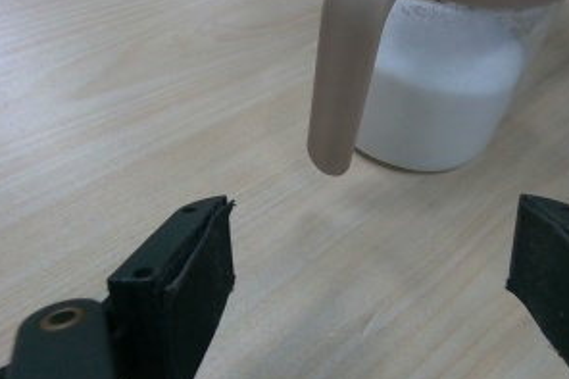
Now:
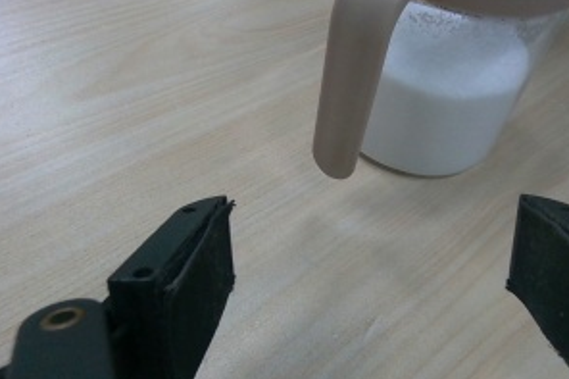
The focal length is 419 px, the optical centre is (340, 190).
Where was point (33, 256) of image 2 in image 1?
[28, 258]
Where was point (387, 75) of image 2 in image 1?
[380, 71]
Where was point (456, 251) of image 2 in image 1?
[454, 246]
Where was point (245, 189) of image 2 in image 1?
[241, 187]
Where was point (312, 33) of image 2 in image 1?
[308, 29]
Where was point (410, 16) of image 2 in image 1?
[403, 9]
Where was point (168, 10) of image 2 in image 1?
[162, 8]
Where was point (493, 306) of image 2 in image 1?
[491, 302]
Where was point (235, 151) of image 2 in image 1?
[231, 149]
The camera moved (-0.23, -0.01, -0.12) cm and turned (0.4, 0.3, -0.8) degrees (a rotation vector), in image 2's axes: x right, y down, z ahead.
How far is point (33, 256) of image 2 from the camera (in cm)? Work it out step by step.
Same point in image 1: (28, 258)
Lens distortion: small
Without the rotation = (28, 258) rotated by (-0.4, -0.3, 0.8) degrees = (23, 257)
Shift in x = 23 - 33 = -10 px
Pixels from centre = 23 - 340 = -317 px
Depth = (focal length × move right - pixels from centre × move ahead) / shift = (419 × (-0.23) - (-317) × (-0.12)) / (-10) = (-96.37 - 38.04) / (-10) = -134.41 / (-10) = 13.4 cm
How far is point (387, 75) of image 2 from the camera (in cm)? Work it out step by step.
Same point in image 1: (380, 71)
Lens distortion: small
Without the rotation = (380, 71) rotated by (-0.4, -0.3, 0.8) degrees = (379, 75)
Shift in x = 379 - 387 = -8 px, too small to triangulate
Depth by eye ≈ 15.1 cm
